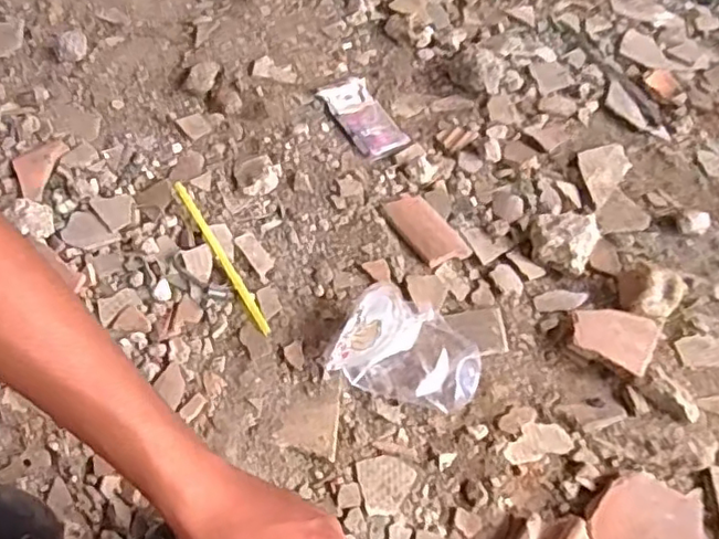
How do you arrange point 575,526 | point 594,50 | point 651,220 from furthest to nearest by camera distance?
point 594,50, point 651,220, point 575,526

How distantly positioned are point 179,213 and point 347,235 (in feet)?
0.602

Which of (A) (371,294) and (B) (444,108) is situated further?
(B) (444,108)

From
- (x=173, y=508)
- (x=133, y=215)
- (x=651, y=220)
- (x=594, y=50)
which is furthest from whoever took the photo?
(x=594, y=50)

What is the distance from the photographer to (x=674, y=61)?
36.25 inches

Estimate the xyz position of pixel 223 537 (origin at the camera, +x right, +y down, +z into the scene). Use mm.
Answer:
(-72, 139, 345)

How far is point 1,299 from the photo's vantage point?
11.62 inches

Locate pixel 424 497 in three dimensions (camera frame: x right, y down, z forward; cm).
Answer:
(5.1, 20.0, 62.0)

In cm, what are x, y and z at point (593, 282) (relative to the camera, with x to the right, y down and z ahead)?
(22.7, 1.2, 74.9)

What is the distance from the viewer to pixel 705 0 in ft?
3.228

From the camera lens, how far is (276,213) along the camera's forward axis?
0.739 meters

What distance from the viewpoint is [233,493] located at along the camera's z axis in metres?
0.361

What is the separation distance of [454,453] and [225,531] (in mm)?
332

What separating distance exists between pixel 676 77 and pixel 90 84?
0.711m

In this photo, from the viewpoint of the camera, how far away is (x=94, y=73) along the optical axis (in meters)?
0.786

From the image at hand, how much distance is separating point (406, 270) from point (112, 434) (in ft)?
1.419

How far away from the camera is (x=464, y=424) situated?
653mm

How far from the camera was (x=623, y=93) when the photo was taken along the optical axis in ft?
2.900

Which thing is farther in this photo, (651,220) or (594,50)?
(594,50)

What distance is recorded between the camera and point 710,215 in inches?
30.59

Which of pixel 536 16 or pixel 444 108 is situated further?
pixel 536 16

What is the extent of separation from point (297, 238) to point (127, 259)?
183mm

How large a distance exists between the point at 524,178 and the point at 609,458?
12.27 inches
